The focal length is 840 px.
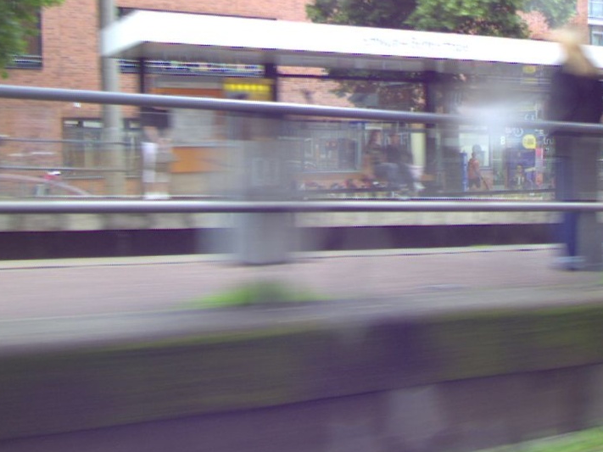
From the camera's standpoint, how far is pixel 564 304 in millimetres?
4661

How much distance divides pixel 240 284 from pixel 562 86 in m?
2.77

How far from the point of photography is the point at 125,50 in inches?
517

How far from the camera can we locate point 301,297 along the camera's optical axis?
175 inches

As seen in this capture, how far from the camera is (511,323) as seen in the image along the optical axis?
417 cm

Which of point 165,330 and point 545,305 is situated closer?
point 165,330

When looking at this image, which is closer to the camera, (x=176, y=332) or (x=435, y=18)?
(x=176, y=332)

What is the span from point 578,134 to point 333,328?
2487 millimetres

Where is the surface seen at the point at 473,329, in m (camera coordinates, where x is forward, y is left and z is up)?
(4.01, -0.83, -0.48)

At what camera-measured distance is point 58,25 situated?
28.3m

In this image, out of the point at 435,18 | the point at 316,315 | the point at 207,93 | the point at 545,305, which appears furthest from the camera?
the point at 435,18

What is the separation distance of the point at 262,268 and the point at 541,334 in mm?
1499

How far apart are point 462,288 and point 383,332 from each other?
1.34 meters

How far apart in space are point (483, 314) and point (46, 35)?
2657 cm

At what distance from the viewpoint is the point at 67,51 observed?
28509 millimetres

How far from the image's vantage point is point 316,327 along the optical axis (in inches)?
153

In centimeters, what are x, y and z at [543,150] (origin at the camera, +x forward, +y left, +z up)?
(550, -162, 48)

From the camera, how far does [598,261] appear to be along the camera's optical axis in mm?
5626

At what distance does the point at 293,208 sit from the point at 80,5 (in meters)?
26.8

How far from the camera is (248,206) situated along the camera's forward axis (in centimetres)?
376

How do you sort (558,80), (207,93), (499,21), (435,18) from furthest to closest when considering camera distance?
1. (499,21)
2. (435,18)
3. (207,93)
4. (558,80)

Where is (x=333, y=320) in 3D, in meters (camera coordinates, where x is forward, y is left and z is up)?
(3.96, -0.16, -0.43)

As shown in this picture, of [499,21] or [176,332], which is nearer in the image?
[176,332]
